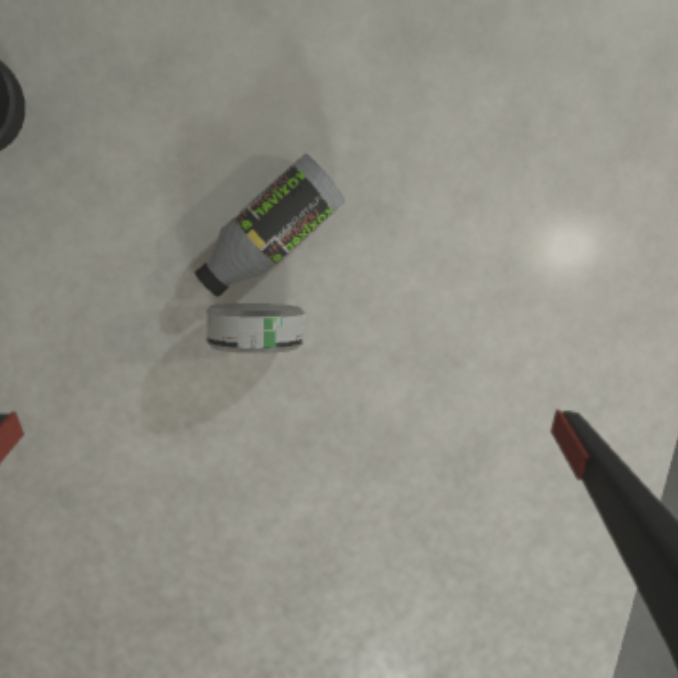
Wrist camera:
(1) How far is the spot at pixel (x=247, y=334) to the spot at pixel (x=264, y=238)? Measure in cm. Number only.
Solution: 8.4
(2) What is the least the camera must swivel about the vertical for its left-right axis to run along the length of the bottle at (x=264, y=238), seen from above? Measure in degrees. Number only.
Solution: 42
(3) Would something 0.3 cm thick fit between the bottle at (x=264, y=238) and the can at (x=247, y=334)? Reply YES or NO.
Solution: YES
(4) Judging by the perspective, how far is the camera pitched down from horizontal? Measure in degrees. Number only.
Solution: 80
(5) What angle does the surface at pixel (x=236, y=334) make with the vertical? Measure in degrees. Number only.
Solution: 72
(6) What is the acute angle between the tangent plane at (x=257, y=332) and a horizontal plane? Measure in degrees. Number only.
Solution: 6
